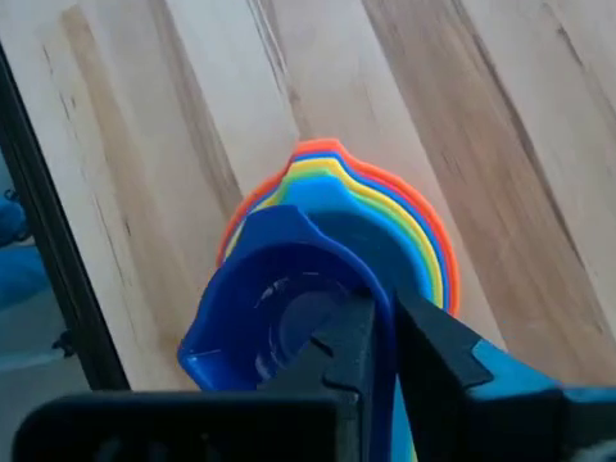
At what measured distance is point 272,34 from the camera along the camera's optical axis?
204 millimetres

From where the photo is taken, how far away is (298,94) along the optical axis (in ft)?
0.659

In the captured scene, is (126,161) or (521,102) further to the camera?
(126,161)

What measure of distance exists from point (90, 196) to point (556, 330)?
238 mm

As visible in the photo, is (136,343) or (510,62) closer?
(510,62)

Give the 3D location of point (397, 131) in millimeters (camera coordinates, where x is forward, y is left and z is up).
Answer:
(190, -42, 46)

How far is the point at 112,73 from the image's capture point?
0.224m

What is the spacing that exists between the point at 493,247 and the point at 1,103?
0.874ft

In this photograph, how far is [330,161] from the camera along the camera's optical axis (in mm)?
132

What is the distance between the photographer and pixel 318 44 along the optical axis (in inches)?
7.80

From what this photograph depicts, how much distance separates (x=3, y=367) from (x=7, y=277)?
1.694 feet

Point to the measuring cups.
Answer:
(352, 220)

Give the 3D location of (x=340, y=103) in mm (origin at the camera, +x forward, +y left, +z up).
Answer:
(196, -16, 60)

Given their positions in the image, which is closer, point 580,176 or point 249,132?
point 580,176

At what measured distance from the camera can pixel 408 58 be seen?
7.41 inches

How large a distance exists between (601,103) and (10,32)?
29.9 centimetres

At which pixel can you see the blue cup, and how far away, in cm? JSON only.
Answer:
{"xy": [275, 302], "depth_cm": 12.2}

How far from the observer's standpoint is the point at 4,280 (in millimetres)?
993

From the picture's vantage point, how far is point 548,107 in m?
0.174
